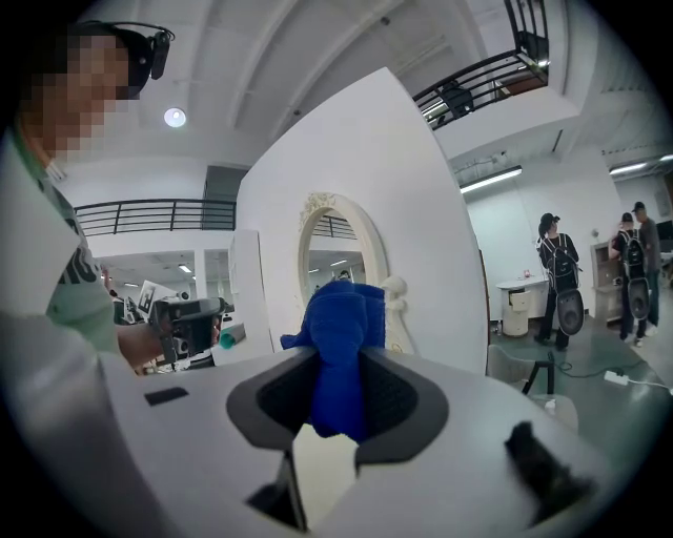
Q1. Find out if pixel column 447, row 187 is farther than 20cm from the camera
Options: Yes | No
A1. Yes

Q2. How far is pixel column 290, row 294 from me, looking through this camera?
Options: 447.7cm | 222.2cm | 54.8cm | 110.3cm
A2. 110.3cm

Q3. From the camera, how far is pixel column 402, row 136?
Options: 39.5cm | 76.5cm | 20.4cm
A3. 39.5cm

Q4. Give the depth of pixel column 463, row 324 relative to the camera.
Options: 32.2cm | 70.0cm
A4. 32.2cm

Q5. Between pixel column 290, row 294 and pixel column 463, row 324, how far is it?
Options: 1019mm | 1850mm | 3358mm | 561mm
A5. 1019mm

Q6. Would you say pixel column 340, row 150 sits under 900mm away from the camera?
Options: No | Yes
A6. Yes

